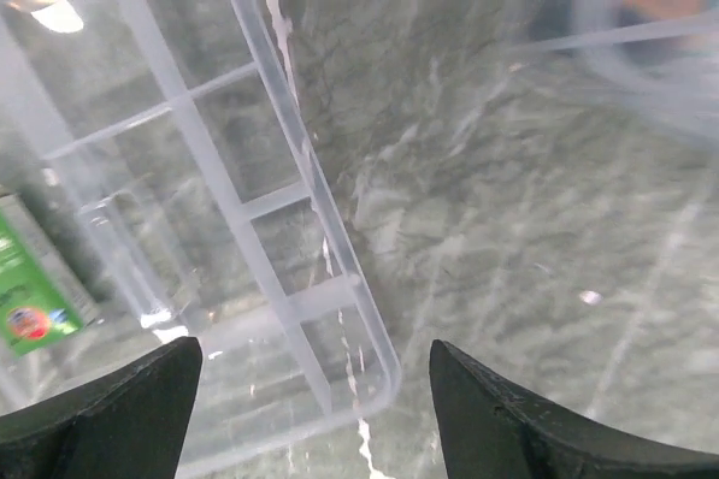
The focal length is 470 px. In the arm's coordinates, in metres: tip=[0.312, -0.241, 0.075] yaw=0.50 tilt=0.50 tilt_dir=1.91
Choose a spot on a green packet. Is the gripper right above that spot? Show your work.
Green packet: pixel (5, 261)
Where the gripper would land: (325, 281)
Gap right in the image ~ -0.120 m
Gap up in the image ~ 0.020 m
Image right, in the arm's axes = (cos(yaw), sin(yaw)) = (cos(0.50), sin(0.50)) = (0.878, 0.479)
Image up, in the arm's axes = (-sin(yaw), cos(yaw)) = (-0.479, 0.878)
Move = gap right * image right + gap up * image up = -0.120 * (0.878, 0.479) + 0.020 * (-0.479, 0.878) = (-0.115, -0.040) m
New position = tip + move = (0.312, -0.241) + (-0.115, -0.040) = (0.197, -0.281) m
Distance to move = sqrt((-0.115)**2 + (-0.040)**2) = 0.122 m
Lined up (within 0.02 m)? 0.122 >= 0.02, so no
